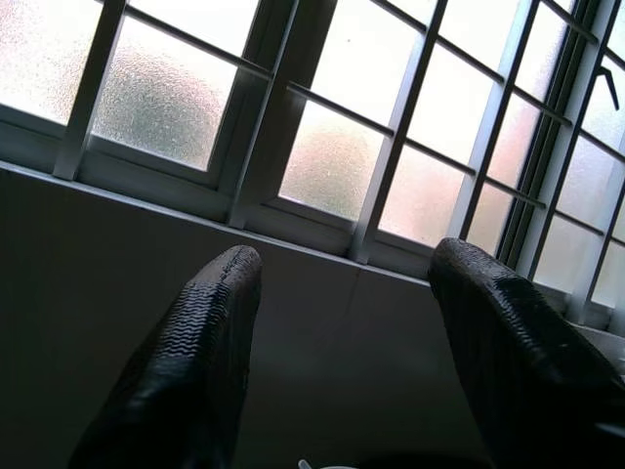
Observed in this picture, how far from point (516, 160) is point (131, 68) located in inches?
25.33

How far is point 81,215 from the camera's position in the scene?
361 millimetres

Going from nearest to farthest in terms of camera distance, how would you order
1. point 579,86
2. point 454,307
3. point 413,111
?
point 454,307, point 413,111, point 579,86

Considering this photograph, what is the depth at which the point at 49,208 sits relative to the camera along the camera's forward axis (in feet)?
1.149

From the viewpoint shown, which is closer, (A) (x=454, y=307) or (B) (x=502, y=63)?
(A) (x=454, y=307)

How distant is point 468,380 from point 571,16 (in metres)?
0.866

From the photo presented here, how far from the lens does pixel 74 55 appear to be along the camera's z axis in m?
0.420

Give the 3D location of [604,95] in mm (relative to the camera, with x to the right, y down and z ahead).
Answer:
(566, -262, 759)

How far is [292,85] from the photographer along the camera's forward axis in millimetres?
494

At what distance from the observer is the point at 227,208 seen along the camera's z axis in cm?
49.4

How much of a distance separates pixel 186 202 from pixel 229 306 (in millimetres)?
435

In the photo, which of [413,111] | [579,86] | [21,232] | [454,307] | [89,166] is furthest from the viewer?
[579,86]

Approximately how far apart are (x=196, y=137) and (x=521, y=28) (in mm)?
559

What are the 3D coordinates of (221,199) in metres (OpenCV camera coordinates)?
(-0.114, -0.038, 0.492)

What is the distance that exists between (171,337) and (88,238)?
0.355m

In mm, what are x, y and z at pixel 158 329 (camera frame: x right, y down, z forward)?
(-26, 17, 66)

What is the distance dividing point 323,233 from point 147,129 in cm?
26.2

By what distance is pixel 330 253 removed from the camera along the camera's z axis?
1.857ft

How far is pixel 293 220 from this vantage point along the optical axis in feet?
1.758

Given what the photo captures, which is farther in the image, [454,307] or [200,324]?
[454,307]

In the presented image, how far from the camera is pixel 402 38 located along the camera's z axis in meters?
0.566

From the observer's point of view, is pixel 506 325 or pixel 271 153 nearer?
pixel 506 325

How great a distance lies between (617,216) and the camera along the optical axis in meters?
0.802
